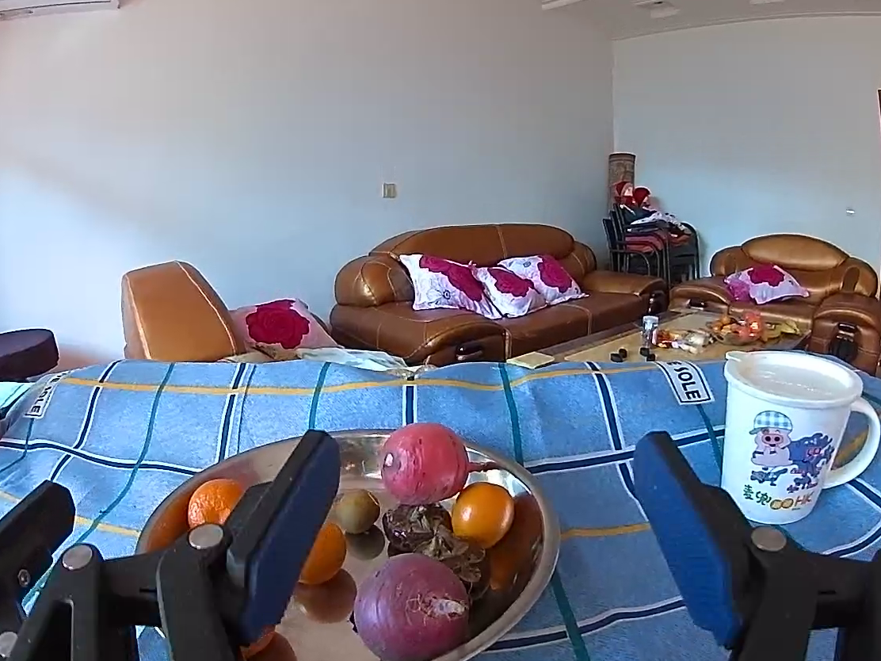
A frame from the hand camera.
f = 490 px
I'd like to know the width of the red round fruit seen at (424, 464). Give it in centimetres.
5.1 centimetres.
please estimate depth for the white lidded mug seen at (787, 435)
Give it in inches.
9.5 inches.
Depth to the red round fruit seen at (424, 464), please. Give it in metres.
0.256 metres.
